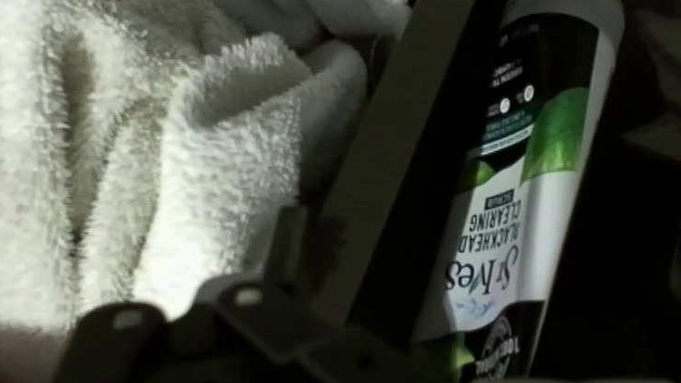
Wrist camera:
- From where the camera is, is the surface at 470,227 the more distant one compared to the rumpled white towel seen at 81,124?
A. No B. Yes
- B.
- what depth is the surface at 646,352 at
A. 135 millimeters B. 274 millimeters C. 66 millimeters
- B.
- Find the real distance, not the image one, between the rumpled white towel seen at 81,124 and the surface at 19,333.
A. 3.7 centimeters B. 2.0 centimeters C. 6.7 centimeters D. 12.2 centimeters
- C.
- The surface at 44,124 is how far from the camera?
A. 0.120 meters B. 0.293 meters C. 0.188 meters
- C.
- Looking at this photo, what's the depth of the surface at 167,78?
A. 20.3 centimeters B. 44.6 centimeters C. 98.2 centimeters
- A.
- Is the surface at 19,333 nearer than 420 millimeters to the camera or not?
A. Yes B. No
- A.
